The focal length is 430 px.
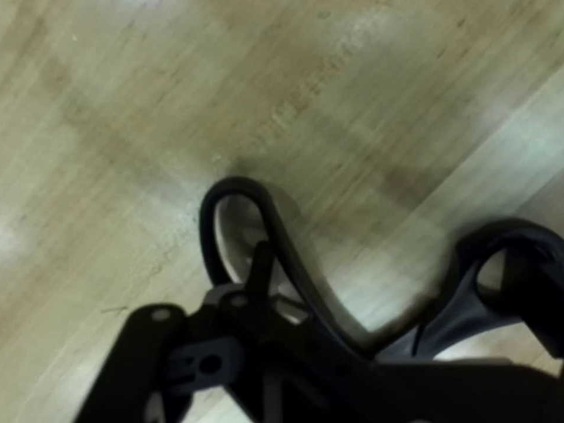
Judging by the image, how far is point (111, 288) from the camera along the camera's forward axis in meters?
0.173

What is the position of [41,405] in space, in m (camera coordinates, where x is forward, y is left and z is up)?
(0.191, 0.102, -0.082)

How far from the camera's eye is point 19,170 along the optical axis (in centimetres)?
16.4

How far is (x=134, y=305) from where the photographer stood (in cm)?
17.5

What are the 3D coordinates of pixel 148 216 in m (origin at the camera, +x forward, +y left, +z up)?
(0.164, 0.049, -0.002)

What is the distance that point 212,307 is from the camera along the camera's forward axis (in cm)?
11.9

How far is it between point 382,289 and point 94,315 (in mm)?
114

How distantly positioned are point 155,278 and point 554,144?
0.153 m

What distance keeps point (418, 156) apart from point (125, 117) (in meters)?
0.103

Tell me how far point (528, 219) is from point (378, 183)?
0.056m

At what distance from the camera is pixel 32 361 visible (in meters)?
0.186

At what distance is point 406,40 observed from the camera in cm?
13.9

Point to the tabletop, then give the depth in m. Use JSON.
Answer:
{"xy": [111, 147], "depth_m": 0.158}

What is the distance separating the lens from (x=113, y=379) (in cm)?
8.8

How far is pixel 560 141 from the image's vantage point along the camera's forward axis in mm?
141

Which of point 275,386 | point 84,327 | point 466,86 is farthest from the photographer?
point 84,327

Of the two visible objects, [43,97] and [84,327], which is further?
[84,327]

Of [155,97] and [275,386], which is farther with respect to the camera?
[155,97]
